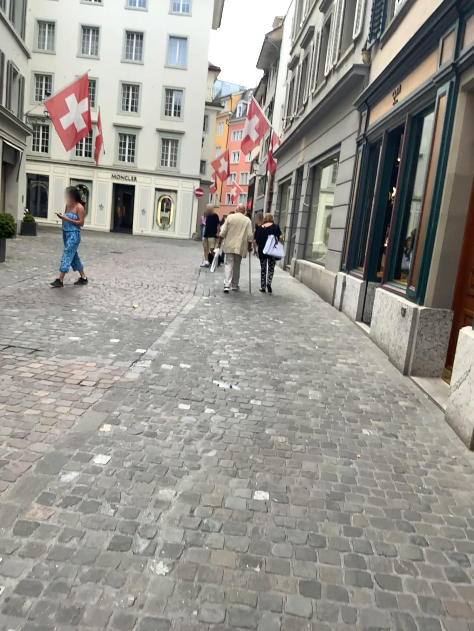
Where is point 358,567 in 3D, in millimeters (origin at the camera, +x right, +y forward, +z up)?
(506, 2193, -1074)

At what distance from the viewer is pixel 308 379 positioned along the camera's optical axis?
4.78 meters

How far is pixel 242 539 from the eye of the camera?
231 cm

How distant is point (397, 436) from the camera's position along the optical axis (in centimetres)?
364

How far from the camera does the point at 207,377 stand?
4.57 m

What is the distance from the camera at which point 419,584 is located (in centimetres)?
213

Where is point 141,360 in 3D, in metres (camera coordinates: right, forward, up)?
(-0.86, 4.79, -0.47)

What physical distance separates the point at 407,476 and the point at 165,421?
61.1 inches

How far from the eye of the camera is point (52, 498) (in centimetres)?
246

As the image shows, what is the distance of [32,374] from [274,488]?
2241mm

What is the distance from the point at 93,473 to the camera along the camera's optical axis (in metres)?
2.73

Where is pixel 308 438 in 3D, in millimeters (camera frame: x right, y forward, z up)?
(477, 3473, -857)

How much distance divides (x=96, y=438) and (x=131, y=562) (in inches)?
44.5

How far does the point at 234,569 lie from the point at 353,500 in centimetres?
87

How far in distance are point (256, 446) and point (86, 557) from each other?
1404 mm

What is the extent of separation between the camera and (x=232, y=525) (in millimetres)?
2414

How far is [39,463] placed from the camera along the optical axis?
2.77 m
